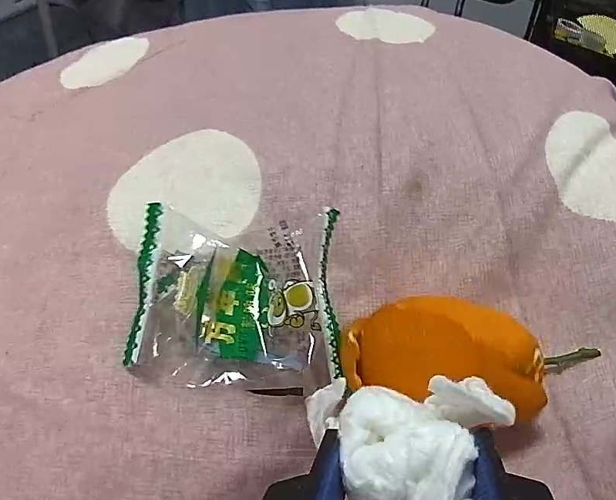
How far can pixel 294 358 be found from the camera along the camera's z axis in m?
0.162

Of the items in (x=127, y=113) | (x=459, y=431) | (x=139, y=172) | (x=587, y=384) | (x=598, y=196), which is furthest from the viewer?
(x=127, y=113)

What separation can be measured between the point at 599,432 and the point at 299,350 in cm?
11.3

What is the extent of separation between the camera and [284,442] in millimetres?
153

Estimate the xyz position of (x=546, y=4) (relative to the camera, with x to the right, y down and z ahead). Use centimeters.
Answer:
(29.1, -34.4, 51.4)

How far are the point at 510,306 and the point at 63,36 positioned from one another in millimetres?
717

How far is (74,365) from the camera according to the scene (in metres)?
0.151

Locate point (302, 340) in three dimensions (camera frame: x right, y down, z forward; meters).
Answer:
(-0.002, 0.032, 0.166)

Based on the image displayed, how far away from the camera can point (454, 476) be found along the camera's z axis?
0.092 metres

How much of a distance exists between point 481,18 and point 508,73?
2.800ft

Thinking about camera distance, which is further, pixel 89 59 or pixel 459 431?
pixel 89 59

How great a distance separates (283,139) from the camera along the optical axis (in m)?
0.219

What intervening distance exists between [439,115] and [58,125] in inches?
8.78

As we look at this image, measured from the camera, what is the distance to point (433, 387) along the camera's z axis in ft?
0.370

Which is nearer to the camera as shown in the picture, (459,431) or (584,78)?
(459,431)

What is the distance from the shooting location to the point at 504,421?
10.8cm

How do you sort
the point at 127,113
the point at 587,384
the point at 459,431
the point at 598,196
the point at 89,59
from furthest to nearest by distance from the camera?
the point at 89,59, the point at 127,113, the point at 598,196, the point at 587,384, the point at 459,431

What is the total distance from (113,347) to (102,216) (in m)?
0.065

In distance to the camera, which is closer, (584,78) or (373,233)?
(373,233)

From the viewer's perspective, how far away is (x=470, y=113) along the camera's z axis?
0.724 ft

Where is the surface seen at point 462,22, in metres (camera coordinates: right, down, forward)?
(0.105, -0.175, 0.314)

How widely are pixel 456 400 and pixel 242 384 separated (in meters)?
0.079

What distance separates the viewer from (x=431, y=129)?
21.8cm
